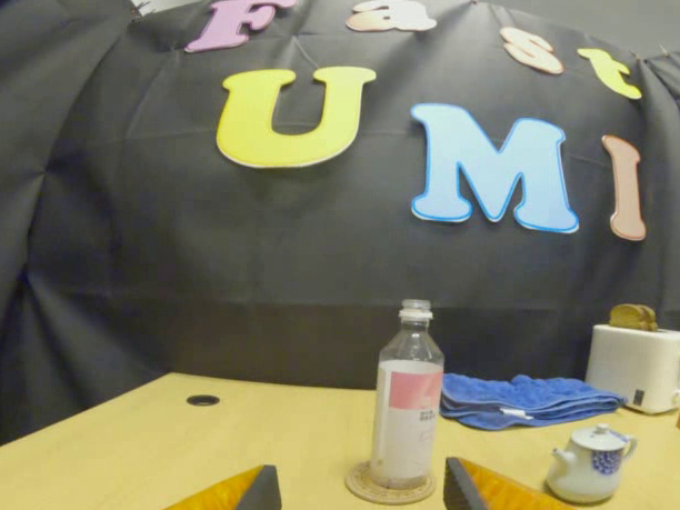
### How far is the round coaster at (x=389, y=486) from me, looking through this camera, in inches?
10.6 in

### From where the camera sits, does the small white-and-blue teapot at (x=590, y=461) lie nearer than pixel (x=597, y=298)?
yep

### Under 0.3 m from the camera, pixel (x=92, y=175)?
nope

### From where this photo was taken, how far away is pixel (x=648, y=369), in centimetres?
43.5 cm

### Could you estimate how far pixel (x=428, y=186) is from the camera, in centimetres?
68.4 cm

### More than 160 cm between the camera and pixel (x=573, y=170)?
nope

